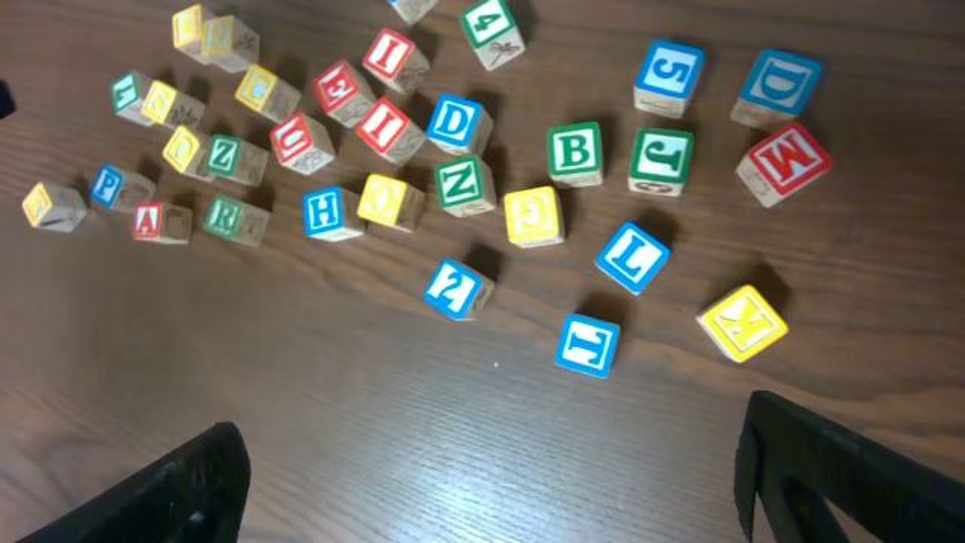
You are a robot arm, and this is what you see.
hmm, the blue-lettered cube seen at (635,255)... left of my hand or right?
Right.
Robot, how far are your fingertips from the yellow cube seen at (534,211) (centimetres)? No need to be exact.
21 centimetres.
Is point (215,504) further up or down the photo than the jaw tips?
Down.
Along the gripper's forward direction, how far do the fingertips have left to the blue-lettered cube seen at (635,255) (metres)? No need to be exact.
0.18 metres.
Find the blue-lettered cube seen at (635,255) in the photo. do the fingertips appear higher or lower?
Lower.
